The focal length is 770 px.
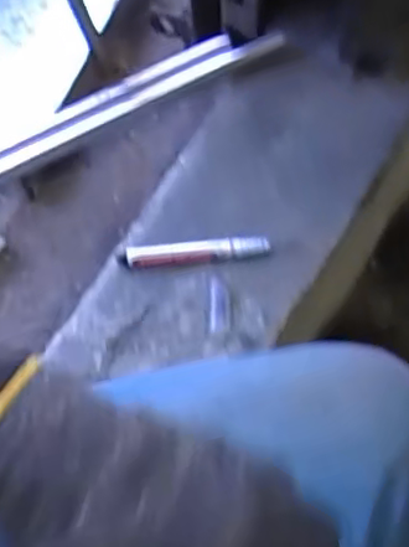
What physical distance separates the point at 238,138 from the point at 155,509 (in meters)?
0.384

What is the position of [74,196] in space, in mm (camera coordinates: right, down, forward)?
(-123, -73, 725)

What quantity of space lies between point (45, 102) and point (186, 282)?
1.270ft

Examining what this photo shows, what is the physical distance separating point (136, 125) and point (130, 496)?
533 millimetres

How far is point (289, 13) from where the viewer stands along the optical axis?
2.052 ft

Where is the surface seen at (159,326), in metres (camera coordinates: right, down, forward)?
(-0.033, 0.038, 0.553)

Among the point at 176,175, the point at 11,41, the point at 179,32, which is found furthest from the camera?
the point at 11,41

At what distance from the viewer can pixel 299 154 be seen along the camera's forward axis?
59.9 centimetres

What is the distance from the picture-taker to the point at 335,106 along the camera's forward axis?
0.604m

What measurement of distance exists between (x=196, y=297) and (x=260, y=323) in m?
0.051

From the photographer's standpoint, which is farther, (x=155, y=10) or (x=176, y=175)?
(x=155, y=10)

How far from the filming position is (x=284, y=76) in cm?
61.6

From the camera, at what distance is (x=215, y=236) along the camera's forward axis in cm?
57.5

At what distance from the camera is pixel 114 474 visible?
10.97 inches

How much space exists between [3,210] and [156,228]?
0.213 m

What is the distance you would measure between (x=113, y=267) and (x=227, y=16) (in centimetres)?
24.9

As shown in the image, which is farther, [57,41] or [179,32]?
[57,41]

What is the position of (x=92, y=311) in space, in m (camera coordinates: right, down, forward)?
(-0.082, 0.028, 0.556)

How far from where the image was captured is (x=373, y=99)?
0.603m

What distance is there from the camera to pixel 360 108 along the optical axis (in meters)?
0.602

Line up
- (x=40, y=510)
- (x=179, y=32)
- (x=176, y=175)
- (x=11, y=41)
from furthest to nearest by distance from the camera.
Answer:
(x=11, y=41)
(x=179, y=32)
(x=176, y=175)
(x=40, y=510)

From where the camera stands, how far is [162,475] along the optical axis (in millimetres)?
286

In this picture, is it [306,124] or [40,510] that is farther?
[306,124]
